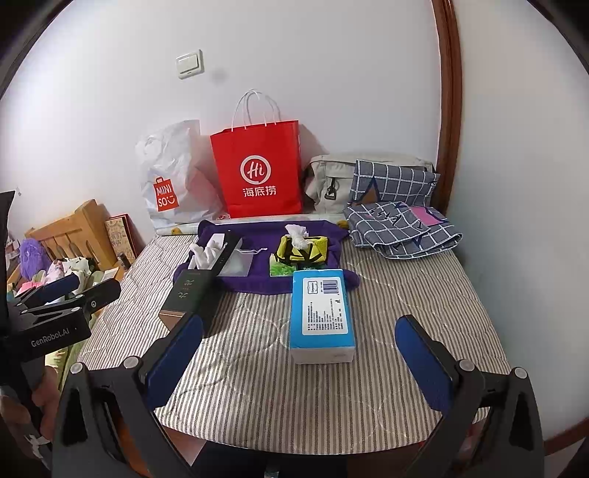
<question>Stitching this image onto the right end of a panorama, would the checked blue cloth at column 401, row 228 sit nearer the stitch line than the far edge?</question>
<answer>no</answer>
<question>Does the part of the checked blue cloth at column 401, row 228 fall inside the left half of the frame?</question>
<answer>no</answer>
